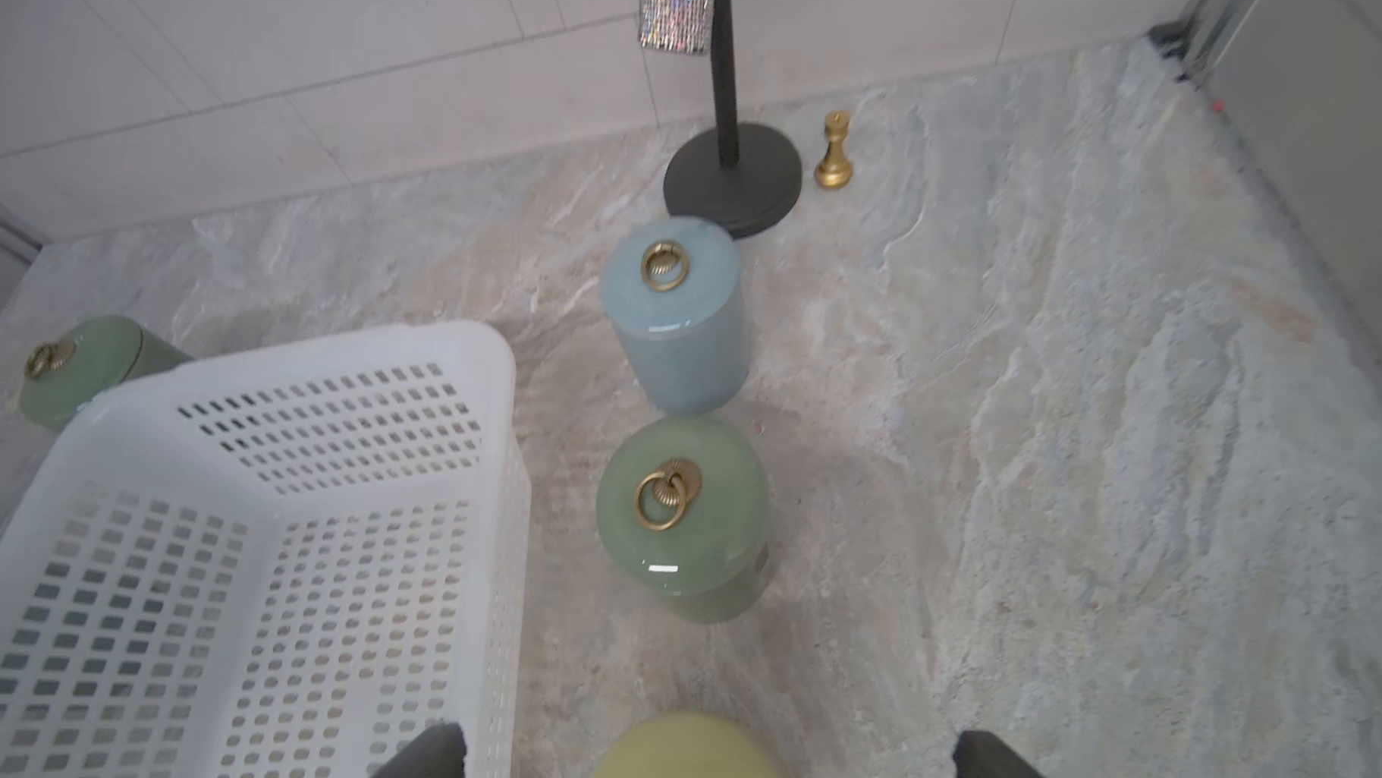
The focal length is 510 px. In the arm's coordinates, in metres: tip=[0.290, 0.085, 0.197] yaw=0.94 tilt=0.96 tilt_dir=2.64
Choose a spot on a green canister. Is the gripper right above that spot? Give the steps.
Green canister: pixel (685, 483)
Going straight down, the gripper lands at: (776, 743)
Offset right in the picture ≈ -0.028 m
Offset up in the picture ≈ 0.091 m
Picture right, in the arm's axes = (cos(yaw), sin(yaw)) = (cos(0.94), sin(0.94)) = (0.590, 0.808)
Picture up, in the arm's axes = (-sin(yaw), cos(yaw)) = (-0.808, 0.590)
Move = offset right * picture right + offset up * picture up = -0.028 * (0.590, 0.808) + 0.091 * (-0.808, 0.590) = (-0.090, 0.031) m
New position = tip + move = (0.290, 0.085) + (-0.090, 0.031) = (0.200, 0.116) m
Distance to move = sqrt((-0.090)^2 + 0.031^2) = 0.095 m
Lined up (within 0.02 m)? 0.095 >= 0.02, so no
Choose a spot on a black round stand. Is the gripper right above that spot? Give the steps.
Black round stand: pixel (745, 196)
Going straight down, the gripper lands at: (776, 743)
Offset right in the picture ≈ -0.004 m
Offset up in the picture ≈ 0.357 m
Picture right, in the arm's axes = (cos(yaw), sin(yaw)) = (cos(0.94), sin(0.94)) = (0.590, 0.808)
Picture up, in the arm's axes = (-sin(yaw), cos(yaw)) = (-0.808, 0.590)
Move = offset right * picture right + offset up * picture up = -0.004 * (0.590, 0.808) + 0.357 * (-0.808, 0.590) = (-0.291, 0.207) m
New position = tip + move = (0.290, 0.085) + (-0.291, 0.207) = (-0.001, 0.292) m
Distance to move = sqrt((-0.291)^2 + 0.207^2) = 0.357 m
Lined up (within 0.02 m)? 0.357 >= 0.02, so no
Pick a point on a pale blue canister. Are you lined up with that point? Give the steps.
Pale blue canister: pixel (670, 278)
Going straight down, the gripper lands at: (776, 743)
Offset right in the picture ≈ -0.040 m
Offset up in the picture ≈ 0.205 m
Picture right, in the arm's axes = (cos(yaw), sin(yaw)) = (cos(0.94), sin(0.94)) = (0.590, 0.808)
Picture up, in the arm's axes = (-sin(yaw), cos(yaw)) = (-0.808, 0.590)
Move = offset right * picture right + offset up * picture up = -0.040 * (0.590, 0.808) + 0.205 * (-0.808, 0.590) = (-0.189, 0.089) m
New position = tip + move = (0.290, 0.085) + (-0.189, 0.089) = (0.101, 0.174) m
Distance to move = sqrt((-0.189)^2 + 0.089^2) = 0.209 m
Lined up (within 0.02 m)? 0.209 >= 0.02, so no
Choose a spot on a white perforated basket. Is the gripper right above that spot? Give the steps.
White perforated basket: pixel (265, 540)
Going straight down, the gripper lands at: (776, 743)
Offset right in the picture ≈ -0.344 m
Offset up in the picture ≈ 0.112 m
Picture right, in the arm's axes = (cos(yaw), sin(yaw)) = (cos(0.94), sin(0.94)) = (0.590, 0.808)
Picture up, in the arm's axes = (-sin(yaw), cos(yaw)) = (-0.808, 0.590)
Move = offset right * picture right + offset up * picture up = -0.344 * (0.590, 0.808) + 0.112 * (-0.808, 0.590) = (-0.293, -0.212) m
New position = tip + move = (0.290, 0.085) + (-0.293, -0.212) = (-0.003, -0.127) m
Distance to move = sqrt((-0.293)^2 + (-0.212)^2) = 0.362 m
Lined up (within 0.02 m)? 0.362 >= 0.02, so no
